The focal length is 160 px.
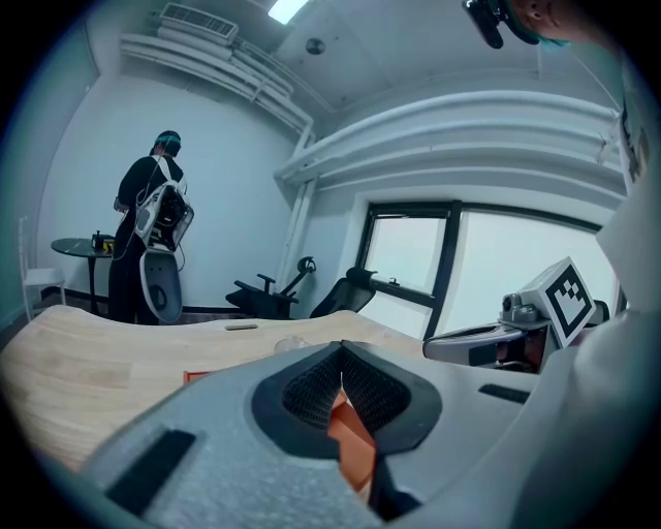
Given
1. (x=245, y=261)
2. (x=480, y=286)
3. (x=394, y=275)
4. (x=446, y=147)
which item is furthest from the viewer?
(x=245, y=261)

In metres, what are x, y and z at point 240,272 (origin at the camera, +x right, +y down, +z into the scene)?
(-1.202, 0.095, 1.800)

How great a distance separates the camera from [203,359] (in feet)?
0.91

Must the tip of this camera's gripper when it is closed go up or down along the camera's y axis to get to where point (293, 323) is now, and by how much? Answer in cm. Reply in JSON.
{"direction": "down", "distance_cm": 19.7}

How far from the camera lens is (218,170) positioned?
4.561 feet

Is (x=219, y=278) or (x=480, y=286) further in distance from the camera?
(x=219, y=278)

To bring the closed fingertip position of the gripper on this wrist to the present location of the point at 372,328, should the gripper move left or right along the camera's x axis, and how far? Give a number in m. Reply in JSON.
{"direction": "right", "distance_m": 0.190}

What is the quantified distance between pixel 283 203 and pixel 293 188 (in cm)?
29.0

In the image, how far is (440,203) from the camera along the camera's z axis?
120.5 cm

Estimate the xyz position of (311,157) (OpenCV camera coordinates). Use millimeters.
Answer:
(-240, -1085, 1391)

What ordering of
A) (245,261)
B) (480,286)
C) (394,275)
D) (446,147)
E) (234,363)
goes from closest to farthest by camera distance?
(234,363), (446,147), (480,286), (394,275), (245,261)

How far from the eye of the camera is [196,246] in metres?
1.39

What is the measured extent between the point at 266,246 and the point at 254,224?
333 mm

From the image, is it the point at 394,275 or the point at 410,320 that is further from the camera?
the point at 394,275

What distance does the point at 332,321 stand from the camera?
753mm

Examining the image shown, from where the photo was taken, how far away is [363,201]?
1.64 m

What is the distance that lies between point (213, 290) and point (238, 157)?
5.412 feet

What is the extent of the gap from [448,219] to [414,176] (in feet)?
1.55

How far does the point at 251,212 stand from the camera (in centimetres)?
178.7

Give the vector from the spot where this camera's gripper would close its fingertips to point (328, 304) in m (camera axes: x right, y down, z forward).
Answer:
(-0.062, 0.291, 1.220)

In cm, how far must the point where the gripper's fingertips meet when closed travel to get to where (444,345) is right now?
11.9

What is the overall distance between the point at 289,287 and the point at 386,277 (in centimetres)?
95.2

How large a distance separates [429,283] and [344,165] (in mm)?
1385

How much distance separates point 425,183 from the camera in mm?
1093

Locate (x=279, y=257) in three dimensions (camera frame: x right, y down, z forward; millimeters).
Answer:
(-801, -100, 2171)

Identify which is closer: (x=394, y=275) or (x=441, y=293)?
(x=441, y=293)

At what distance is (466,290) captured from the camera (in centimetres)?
103.2
